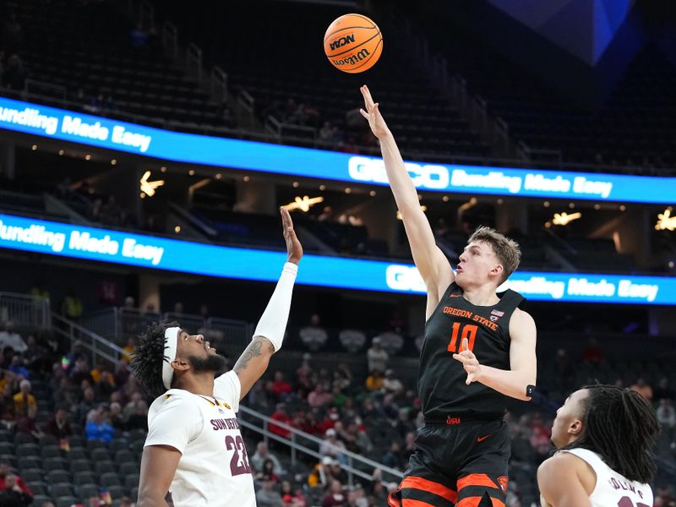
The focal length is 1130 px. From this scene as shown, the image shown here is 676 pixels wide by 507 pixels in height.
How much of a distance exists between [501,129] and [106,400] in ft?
57.7

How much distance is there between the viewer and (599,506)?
4207 millimetres

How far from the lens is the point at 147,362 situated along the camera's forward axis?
198 inches

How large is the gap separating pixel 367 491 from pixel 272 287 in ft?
36.8

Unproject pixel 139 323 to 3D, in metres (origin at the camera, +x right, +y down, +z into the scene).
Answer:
(-4.07, 1.43, 23.11)

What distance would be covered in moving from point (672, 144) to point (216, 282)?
1453cm

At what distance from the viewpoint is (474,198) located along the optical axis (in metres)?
30.7

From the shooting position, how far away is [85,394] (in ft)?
57.5

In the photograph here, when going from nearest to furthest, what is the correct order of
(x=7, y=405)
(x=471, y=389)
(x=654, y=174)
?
1. (x=471, y=389)
2. (x=7, y=405)
3. (x=654, y=174)

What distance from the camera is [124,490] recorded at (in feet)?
49.6

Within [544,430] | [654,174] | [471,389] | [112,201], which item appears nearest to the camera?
[471,389]

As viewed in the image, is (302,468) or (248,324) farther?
(248,324)

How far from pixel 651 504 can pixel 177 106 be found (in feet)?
83.1

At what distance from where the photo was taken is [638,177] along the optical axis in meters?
30.7

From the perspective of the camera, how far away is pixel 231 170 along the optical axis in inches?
1102

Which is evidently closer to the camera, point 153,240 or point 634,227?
point 153,240

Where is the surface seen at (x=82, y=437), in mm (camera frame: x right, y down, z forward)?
(-3778, 2716, 16703)

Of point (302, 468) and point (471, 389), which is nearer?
point (471, 389)

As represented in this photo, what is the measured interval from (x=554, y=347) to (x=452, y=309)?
25550 mm

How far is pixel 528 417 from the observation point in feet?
72.5

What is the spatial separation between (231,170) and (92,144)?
374 cm

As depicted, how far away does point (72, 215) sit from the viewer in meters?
24.5

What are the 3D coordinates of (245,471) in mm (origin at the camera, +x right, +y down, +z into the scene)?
(-400, 944, 4883)
